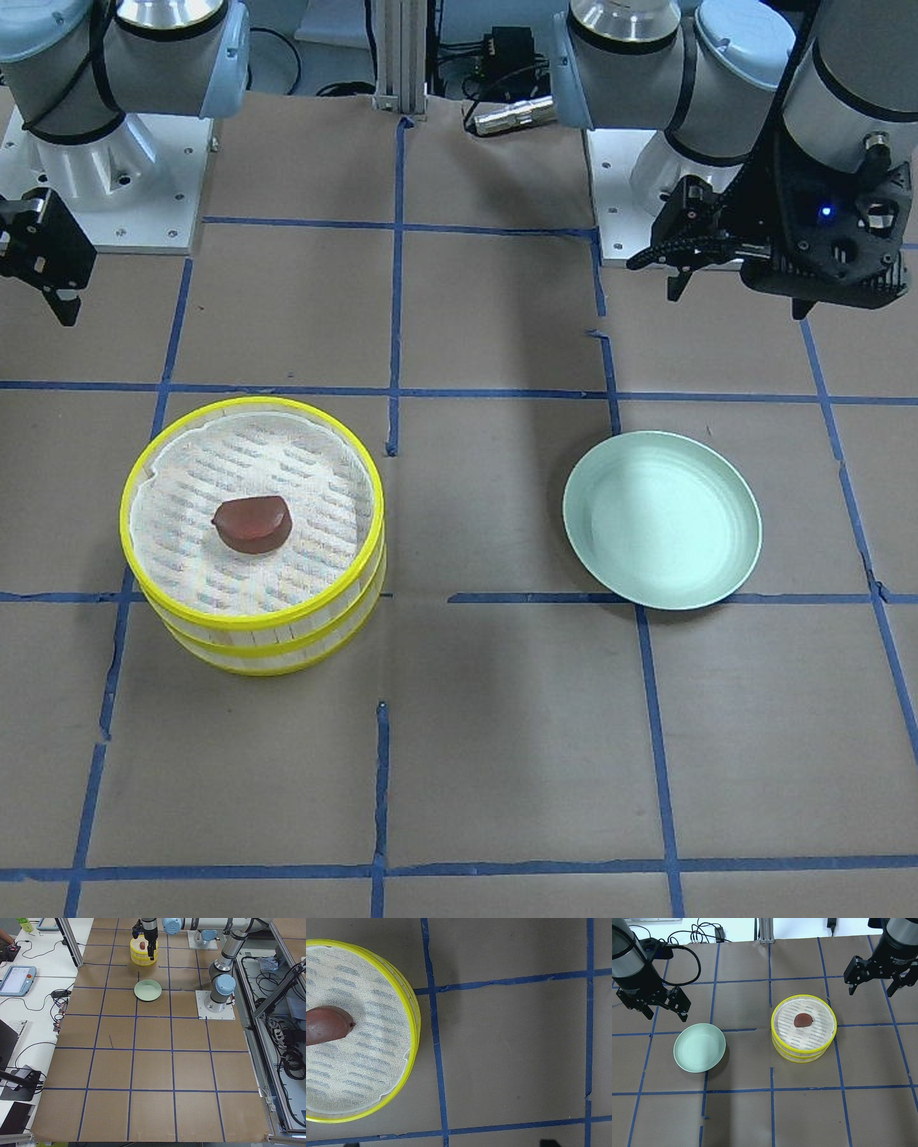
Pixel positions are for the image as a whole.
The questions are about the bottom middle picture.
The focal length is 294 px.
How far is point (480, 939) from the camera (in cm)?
43.1
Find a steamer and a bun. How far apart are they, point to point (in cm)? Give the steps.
Steamer: pixel (411, 1016), depth ≈ 33.6 cm
Bun: pixel (323, 1026), depth ≈ 35.1 cm
Offset in the image plane ≈ 10.6 cm
Depth offset = 35.1 − 33.6 = 1.5 cm
Straight-line distance = √(offset in the image plane² + depth offset²) = √(10.6² + 1.5²) = 10.7 cm
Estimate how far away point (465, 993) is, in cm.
44.8
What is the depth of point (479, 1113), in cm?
48.9
